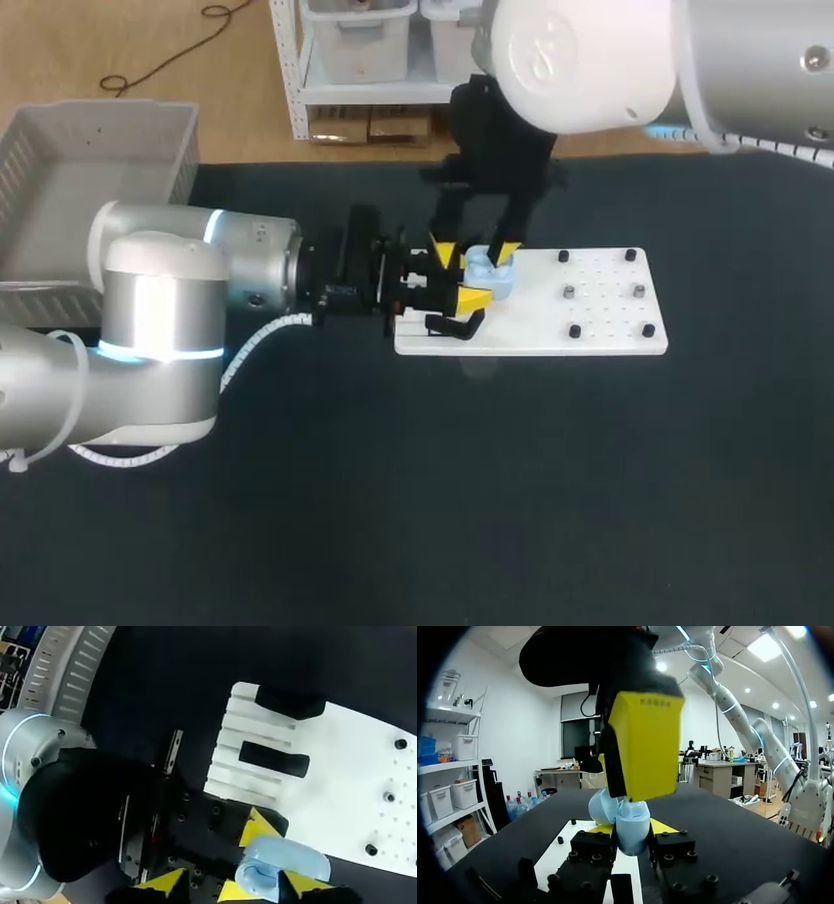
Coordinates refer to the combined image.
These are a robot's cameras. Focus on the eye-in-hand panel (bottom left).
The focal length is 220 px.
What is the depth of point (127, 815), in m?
0.133
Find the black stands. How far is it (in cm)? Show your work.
Position in the image: (274, 759)
Opposite edges: (240, 751), (308, 767)
Apparent span = sqrt((308 - 240)^2 + (767 - 751)^2) = 70 px
Real span ≈ 6.5 cm
Depth = focal length * real span / apparent span = 220 * 6.5 / 70 = 20.4 cm
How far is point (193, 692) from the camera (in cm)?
24.6
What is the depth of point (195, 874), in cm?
14.0
